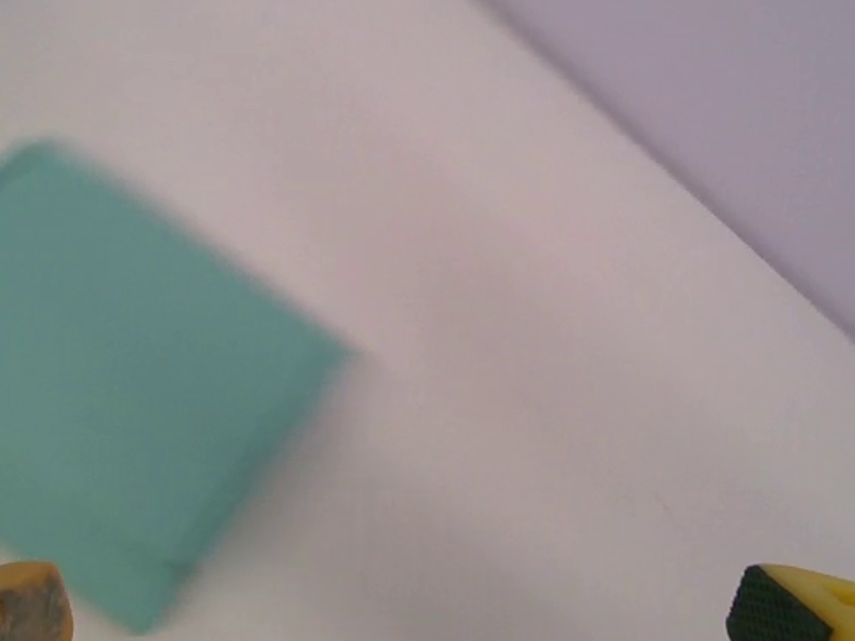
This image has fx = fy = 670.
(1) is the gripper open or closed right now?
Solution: It's open, with the two fingertips far apart at the bottom corners.
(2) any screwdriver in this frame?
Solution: No, none visible.
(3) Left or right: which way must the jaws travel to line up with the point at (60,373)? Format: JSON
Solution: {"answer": "left"}
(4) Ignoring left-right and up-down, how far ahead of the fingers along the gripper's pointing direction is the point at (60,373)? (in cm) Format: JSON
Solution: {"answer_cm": 16.7}
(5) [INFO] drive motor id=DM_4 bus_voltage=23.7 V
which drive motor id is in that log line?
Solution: DM_4
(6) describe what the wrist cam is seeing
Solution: A blurry close view of a flat teal, square-cornered object on a pale surface, with a lilac-grey area at the top right and two gripper fingertips at the bottom corners.
